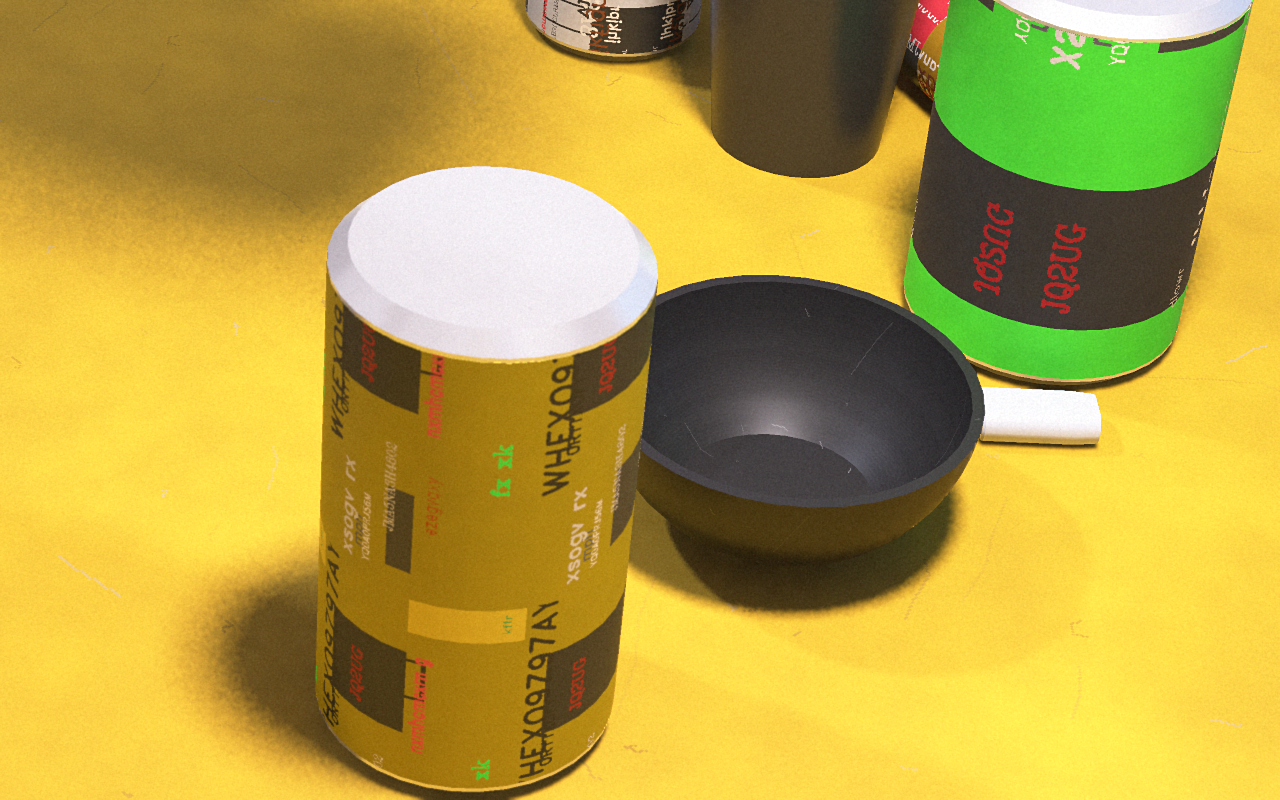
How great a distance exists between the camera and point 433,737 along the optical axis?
636 mm

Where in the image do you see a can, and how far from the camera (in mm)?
(478, 473), 593 mm

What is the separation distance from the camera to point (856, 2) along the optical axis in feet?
2.70

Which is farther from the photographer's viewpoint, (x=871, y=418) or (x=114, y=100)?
(x=114, y=100)

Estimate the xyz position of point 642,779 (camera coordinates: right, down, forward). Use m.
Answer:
(0.001, 0.082, 0.658)

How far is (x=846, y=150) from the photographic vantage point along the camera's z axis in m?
0.86

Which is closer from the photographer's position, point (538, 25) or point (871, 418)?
point (871, 418)

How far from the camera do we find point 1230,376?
31.48 inches

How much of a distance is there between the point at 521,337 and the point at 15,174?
295 millimetres

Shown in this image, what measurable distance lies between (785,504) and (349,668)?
0.354 feet

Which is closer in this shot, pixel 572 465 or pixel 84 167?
pixel 572 465

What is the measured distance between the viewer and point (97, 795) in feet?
2.10

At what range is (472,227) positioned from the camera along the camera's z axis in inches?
23.83

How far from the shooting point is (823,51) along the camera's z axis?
2.728ft

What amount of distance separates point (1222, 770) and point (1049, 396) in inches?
5.05

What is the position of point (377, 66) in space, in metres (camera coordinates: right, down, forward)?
(-0.077, -0.098, 0.891)

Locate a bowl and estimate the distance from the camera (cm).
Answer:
(800, 418), 75.6 cm

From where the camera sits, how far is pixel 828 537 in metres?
0.69

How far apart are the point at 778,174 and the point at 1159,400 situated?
13.7 centimetres
